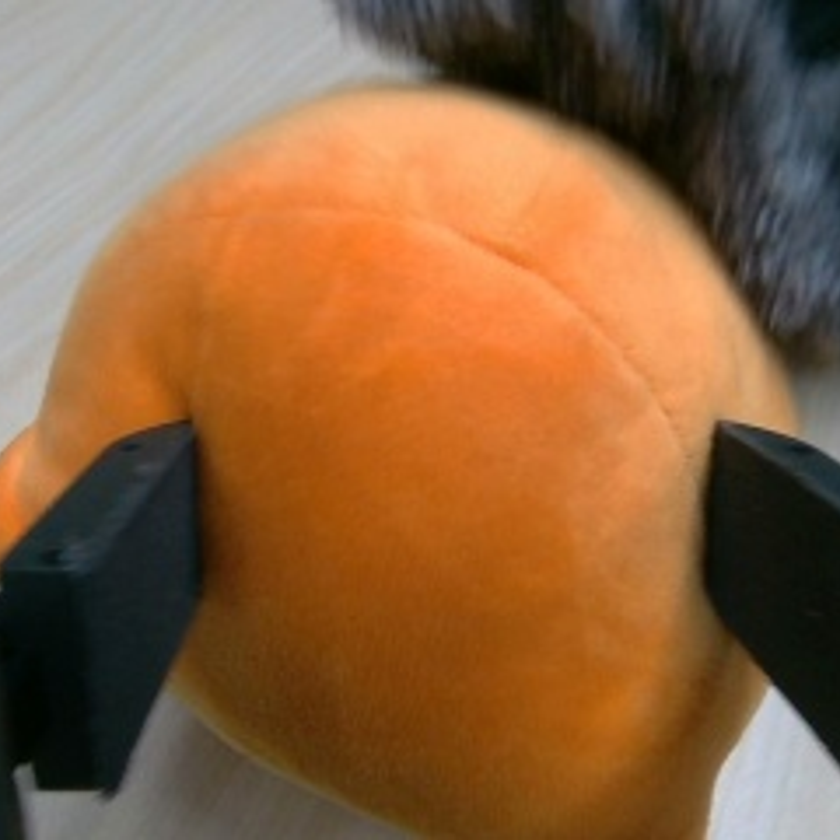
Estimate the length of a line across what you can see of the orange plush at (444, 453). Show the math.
True size ≈ 8.7 cm
Endpoints: (285, 772), (598, 146)
Size in pixels = √((598 − 285)² + (772 − 146)²) = 700 px
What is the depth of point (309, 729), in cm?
9.1
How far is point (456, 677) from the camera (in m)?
0.084
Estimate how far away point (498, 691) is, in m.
0.083
